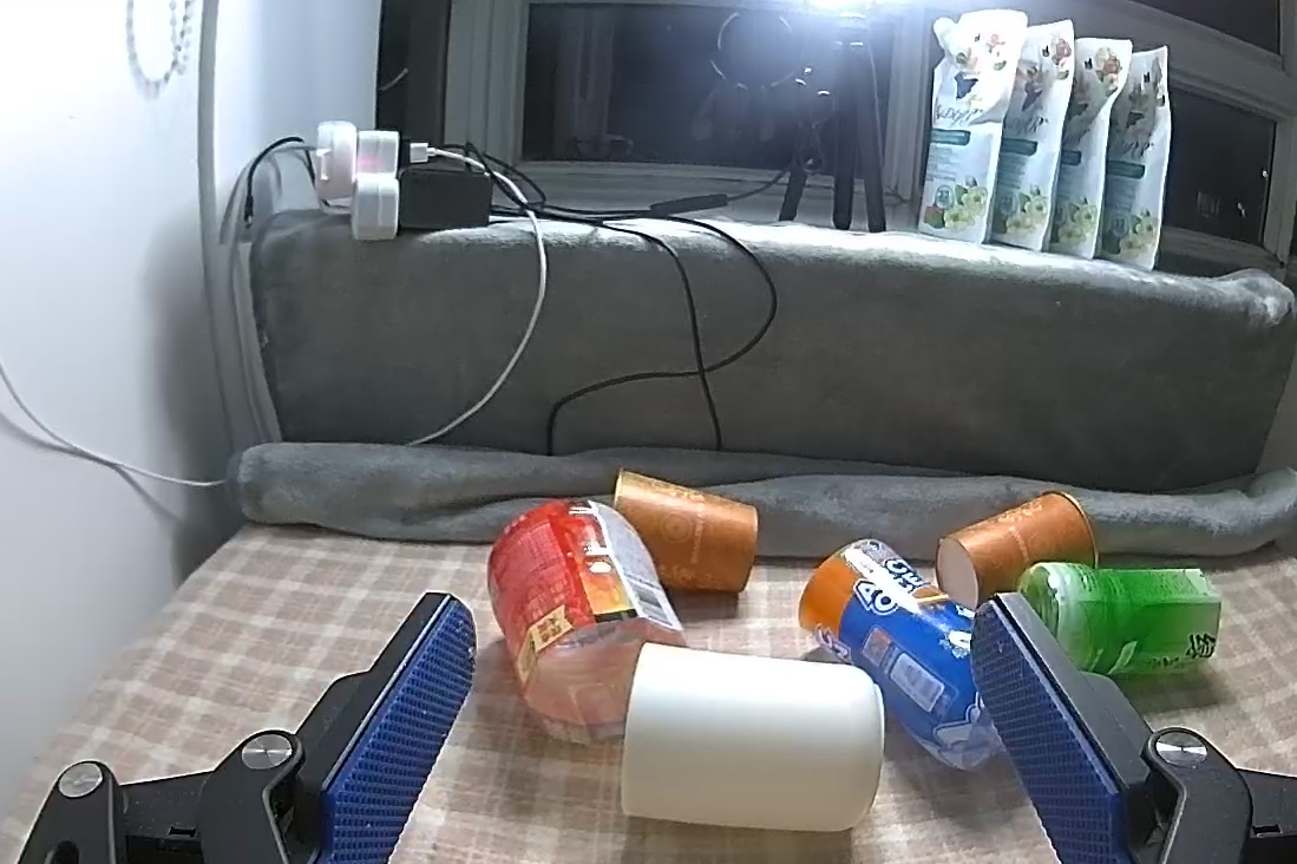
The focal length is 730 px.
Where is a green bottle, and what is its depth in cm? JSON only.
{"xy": [1114, 619], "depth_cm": 33.2}
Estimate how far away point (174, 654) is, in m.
0.31
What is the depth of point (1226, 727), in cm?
30.7
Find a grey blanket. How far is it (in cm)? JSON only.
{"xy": [367, 491], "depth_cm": 44.8}
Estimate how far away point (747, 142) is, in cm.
124.3
